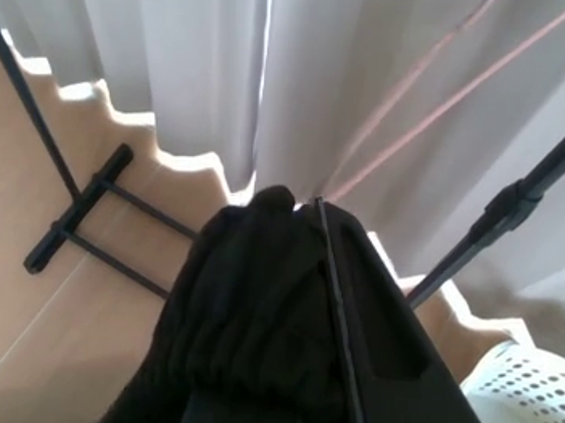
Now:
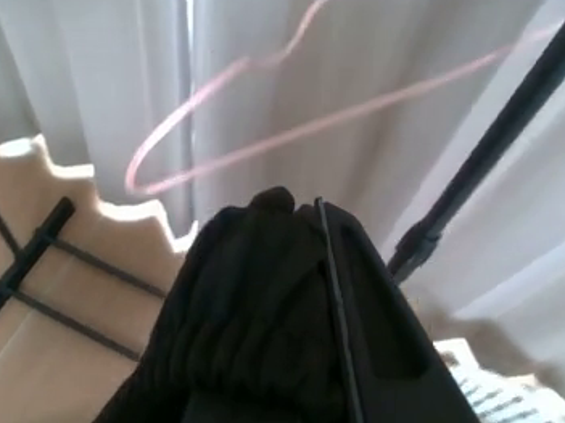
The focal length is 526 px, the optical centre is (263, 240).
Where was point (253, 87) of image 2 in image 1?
[330, 36]
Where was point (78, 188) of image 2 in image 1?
[137, 136]
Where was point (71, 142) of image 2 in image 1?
[133, 89]
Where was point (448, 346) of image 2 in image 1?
[505, 325]
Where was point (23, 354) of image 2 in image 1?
[77, 295]
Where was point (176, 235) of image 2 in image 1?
[232, 189]
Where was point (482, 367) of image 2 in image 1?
[542, 350]
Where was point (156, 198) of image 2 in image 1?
[214, 151]
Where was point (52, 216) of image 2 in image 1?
[110, 162]
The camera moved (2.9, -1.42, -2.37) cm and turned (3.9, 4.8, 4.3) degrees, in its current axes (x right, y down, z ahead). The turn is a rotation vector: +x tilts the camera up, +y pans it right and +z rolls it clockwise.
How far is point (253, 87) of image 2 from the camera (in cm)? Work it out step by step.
In image 1: (330, 36)
Lens distortion: small
Corrected for the turn = (330, 36) rotated by (-3.9, -4.8, -4.3) degrees = (271, 75)
Disparity in x = 271 − 253 = 18 px
Pixels from centre = 271 − 263 = 8 px
Depth = (focal length × move right − pixels from centre × move ahead) / disparity = (526 × 2.9 − 8 × (-2.37)) / 18 = (1525.4 − (-18.96)) / 18 = 1544.36 / 18 = 85.8 cm
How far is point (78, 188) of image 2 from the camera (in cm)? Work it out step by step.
In image 1: (137, 136)
Lens distortion: small
Corrected for the turn = (137, 136) rotated by (-3.9, -4.8, -4.3) degrees = (85, 182)
Disparity in x = 85 − 78 = 7 px, too small to triangulate
Estimated depth ≈ 144.5 cm
